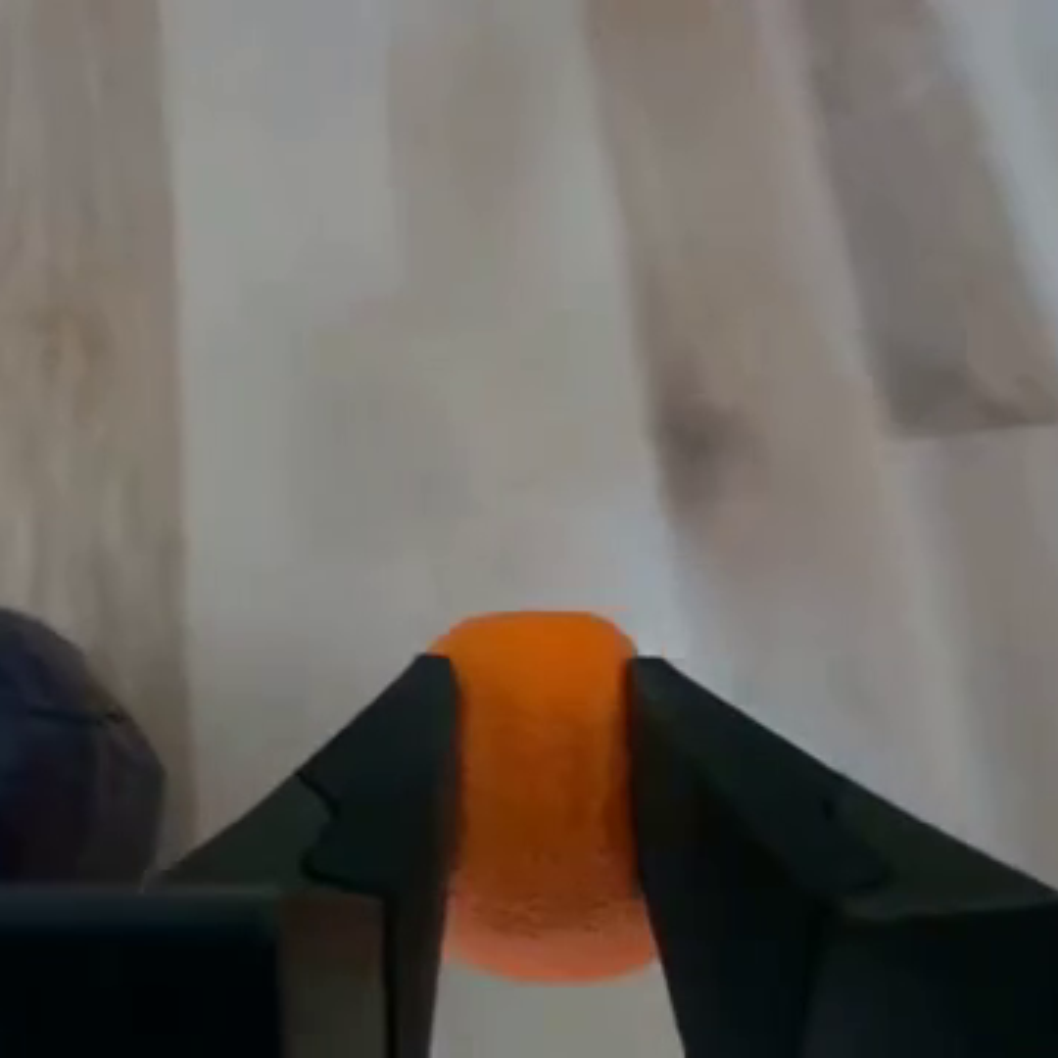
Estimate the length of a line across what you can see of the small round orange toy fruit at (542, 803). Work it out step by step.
Physical size ≈ 3.8 cm
Endpoints: (533, 611), (551, 981)
Size in the image = √((551 - 533)² + (981 - 611)²) = 370 px
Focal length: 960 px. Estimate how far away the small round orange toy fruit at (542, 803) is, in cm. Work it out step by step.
Depth = focal length × physical size / size in the image = 960 × 3.8 / 370 = 9.9 cm
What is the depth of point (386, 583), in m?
0.171
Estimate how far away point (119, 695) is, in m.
0.167
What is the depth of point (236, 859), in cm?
6.2
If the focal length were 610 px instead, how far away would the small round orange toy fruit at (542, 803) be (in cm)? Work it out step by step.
Depth = focal length × physical size / size in the image = 610 × 3.8 / 370 = 6.3 cm
